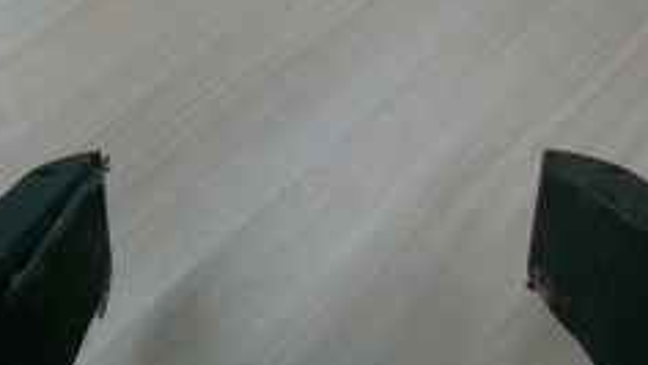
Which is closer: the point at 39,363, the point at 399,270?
The point at 39,363
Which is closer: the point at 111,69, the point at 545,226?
The point at 545,226
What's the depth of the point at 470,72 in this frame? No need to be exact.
~6 inches
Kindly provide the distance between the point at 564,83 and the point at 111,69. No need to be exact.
~4 inches
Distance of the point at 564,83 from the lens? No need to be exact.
~6 inches
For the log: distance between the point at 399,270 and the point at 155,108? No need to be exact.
~3 inches
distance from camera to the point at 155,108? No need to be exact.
~5 inches
